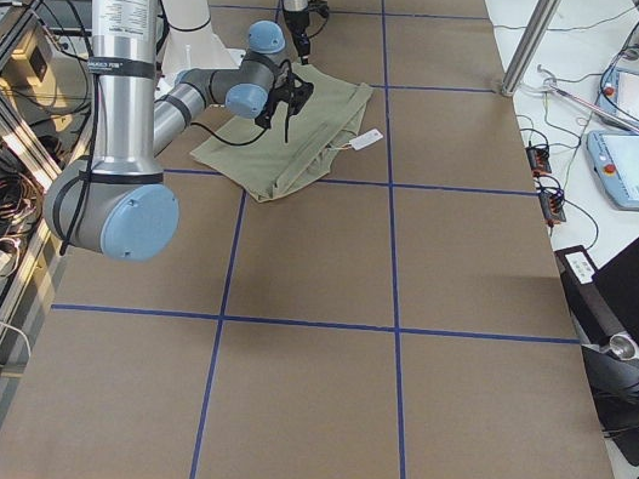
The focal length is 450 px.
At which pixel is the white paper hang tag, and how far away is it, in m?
(366, 138), 1.330 m
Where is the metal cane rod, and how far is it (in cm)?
(612, 114), 148.2 cm
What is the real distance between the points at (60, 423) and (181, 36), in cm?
100.5
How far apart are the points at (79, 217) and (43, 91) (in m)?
2.240
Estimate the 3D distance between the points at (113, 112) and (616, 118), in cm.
155.5
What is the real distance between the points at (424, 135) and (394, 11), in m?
0.630
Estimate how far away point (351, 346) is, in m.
0.983
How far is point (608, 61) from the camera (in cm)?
168.6
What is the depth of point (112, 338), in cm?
99.1
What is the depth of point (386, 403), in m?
0.918
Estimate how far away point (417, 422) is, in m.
0.897
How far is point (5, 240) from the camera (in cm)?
186.2
